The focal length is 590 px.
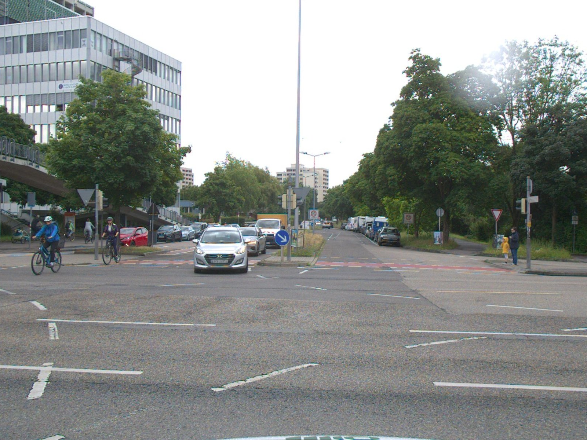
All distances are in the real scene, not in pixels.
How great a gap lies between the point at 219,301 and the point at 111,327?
3.22 metres

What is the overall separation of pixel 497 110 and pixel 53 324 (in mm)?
41223

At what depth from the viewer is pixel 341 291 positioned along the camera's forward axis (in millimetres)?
13453

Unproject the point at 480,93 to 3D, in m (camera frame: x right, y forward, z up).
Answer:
(14.04, 44.21, 9.07)

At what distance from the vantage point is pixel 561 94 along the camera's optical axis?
41.2 meters

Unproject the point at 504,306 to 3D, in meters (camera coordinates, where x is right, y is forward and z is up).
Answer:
(3.92, 10.93, -1.53)

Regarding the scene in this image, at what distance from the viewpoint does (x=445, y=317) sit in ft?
31.4

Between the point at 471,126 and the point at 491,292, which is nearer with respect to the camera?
the point at 491,292

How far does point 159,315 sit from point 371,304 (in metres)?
3.91

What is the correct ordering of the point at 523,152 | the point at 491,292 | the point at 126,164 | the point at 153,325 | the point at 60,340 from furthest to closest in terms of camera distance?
the point at 523,152, the point at 126,164, the point at 491,292, the point at 153,325, the point at 60,340

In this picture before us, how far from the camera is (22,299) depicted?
37.4ft

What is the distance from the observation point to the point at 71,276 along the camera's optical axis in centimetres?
1765

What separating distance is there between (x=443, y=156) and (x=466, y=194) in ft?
10.2

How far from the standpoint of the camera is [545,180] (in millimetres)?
37841

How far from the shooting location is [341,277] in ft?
57.5

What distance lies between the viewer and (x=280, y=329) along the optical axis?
833cm

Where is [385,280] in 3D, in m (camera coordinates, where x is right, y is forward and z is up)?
(2.60, 16.70, -1.62)

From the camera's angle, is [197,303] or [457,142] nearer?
[197,303]

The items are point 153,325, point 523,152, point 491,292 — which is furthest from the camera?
point 523,152

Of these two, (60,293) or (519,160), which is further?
(519,160)

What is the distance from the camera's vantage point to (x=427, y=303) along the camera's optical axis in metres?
11.3

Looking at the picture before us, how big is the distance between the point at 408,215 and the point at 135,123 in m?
31.4

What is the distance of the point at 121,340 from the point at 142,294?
5170 millimetres
